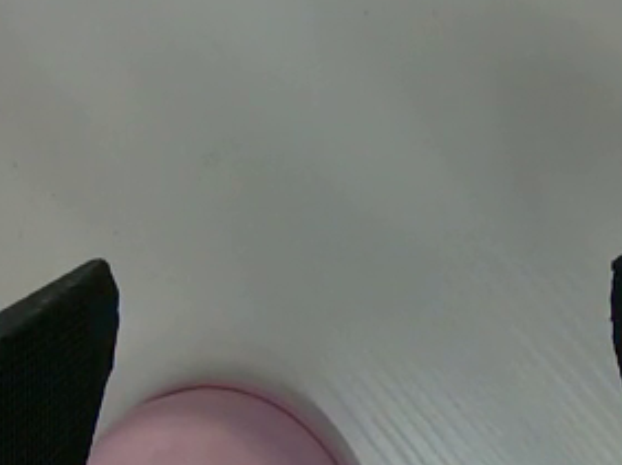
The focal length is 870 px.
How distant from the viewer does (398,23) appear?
0.275m

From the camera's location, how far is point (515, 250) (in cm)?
26.2

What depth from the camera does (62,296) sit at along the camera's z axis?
129 millimetres

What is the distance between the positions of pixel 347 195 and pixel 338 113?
2.7cm

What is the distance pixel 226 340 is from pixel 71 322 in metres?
0.170

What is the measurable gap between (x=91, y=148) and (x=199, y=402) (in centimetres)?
10.3

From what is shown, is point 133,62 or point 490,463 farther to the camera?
point 133,62

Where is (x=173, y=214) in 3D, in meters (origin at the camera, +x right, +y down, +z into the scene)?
(-0.048, -0.007, 0.307)

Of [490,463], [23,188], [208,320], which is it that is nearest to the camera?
[490,463]

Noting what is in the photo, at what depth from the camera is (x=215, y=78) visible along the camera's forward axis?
0.301 m

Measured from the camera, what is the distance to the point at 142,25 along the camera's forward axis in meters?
0.312

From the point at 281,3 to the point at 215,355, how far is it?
12.3 centimetres

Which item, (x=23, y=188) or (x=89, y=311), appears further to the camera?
(x=23, y=188)

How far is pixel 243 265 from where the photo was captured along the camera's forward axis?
11.69 inches

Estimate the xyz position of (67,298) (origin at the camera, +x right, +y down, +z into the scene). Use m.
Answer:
(-0.035, 0.009, 0.129)

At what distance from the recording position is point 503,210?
263mm

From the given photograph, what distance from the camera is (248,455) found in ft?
0.892

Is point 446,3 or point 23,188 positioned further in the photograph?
point 23,188

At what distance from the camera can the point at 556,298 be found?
25.7 cm

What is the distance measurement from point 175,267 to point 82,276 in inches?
6.60

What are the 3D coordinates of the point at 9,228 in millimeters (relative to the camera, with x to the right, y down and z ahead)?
(-113, -2, 335)

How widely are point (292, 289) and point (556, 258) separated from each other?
0.286 ft

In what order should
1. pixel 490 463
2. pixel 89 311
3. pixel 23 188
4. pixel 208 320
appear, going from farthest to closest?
pixel 23 188 > pixel 208 320 > pixel 490 463 > pixel 89 311
